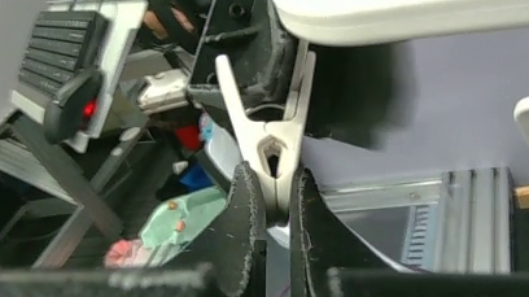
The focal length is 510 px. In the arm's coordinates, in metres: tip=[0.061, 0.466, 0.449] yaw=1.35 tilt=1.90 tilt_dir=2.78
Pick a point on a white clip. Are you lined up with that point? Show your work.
White clip: at (265, 142)
Going straight down, the gripper lands at: (280, 178)
Error right in the picture ≈ 0.001 m
Error up in the picture ≈ -0.001 m
Picture right, in the arm's axes = (cos(yaw), sin(yaw)) = (cos(1.35), sin(1.35)) = (0.219, 0.976)
Picture up, in the arm's axes = (-sin(yaw), cos(yaw)) = (-0.976, 0.219)
Move = error right × picture right + error up × picture up = 0.001 × (0.219, 0.976) + (-0.001) × (-0.976, 0.219) = (0.001, 0.001) m
Goal = tip + move = (0.061, 0.466) + (0.001, 0.001) = (0.062, 0.467) m
Length of the move = √(0.001² + 0.001²) = 0.001 m
Lined up (within 0.02 m)? 0.001 < 0.02, so yes
